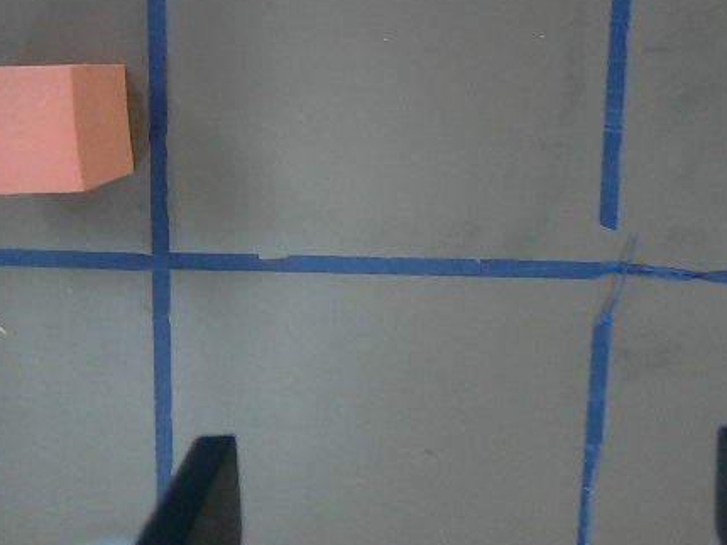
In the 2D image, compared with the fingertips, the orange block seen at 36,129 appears higher.
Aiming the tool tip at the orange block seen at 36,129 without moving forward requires 7.4 inches left and 2.1 inches up.
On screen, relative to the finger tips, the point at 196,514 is lower.
